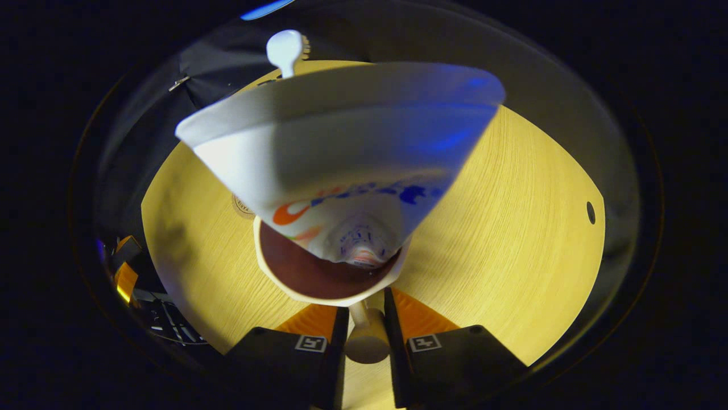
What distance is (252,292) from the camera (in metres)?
0.167

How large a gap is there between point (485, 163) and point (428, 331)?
9.02 inches

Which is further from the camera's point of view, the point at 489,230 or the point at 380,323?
the point at 489,230

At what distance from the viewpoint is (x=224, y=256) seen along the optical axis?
0.185m

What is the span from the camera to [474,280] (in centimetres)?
15.2

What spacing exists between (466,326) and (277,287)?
0.209 m

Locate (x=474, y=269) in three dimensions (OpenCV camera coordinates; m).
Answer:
(0.114, 0.067, 0.156)

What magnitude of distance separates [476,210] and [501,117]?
0.248 meters

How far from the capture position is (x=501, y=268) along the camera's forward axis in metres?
0.151

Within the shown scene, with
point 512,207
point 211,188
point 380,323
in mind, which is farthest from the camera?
point 211,188

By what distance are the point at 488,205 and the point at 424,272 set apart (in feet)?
0.376

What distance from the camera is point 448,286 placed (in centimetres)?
15.4

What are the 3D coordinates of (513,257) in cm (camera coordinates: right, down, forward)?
(17.3, 5.9, 15.3)

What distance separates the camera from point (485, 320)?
13.3 centimetres

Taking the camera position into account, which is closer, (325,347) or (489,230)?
(325,347)

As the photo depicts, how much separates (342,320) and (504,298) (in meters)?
0.181

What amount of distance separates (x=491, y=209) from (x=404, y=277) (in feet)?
0.431

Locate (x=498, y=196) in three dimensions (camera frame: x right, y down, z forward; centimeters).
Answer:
(16.5, -2.1, 18.0)

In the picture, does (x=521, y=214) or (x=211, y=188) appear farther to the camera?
(x=211, y=188)

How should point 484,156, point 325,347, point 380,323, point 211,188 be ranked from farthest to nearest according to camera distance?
point 211,188 > point 484,156 > point 380,323 > point 325,347

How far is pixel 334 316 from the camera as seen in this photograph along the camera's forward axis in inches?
3.72

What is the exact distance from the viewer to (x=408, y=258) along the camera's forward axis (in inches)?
6.67

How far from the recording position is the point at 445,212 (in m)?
0.181
